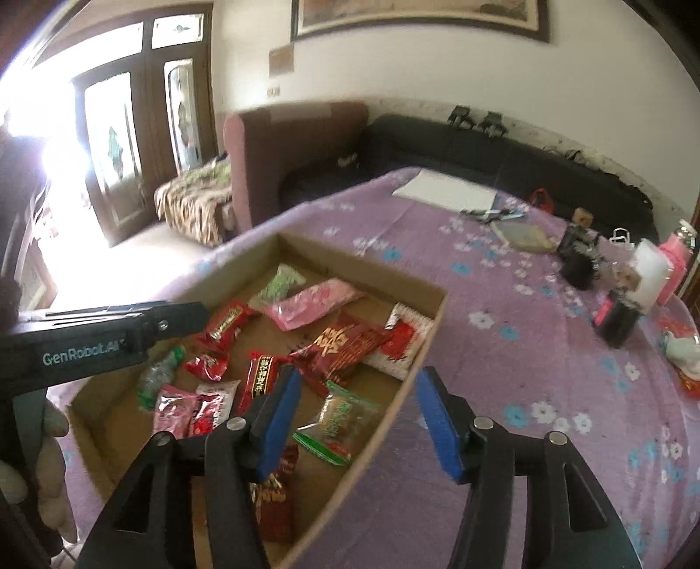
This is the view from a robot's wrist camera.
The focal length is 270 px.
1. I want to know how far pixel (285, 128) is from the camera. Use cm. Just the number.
112.4
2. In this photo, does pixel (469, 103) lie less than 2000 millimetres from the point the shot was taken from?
Yes.
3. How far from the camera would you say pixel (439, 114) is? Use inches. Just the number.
52.0
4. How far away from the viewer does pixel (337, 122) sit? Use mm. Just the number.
1362
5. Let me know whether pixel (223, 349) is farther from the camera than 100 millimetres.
Yes.
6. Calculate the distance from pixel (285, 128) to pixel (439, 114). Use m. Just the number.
0.938
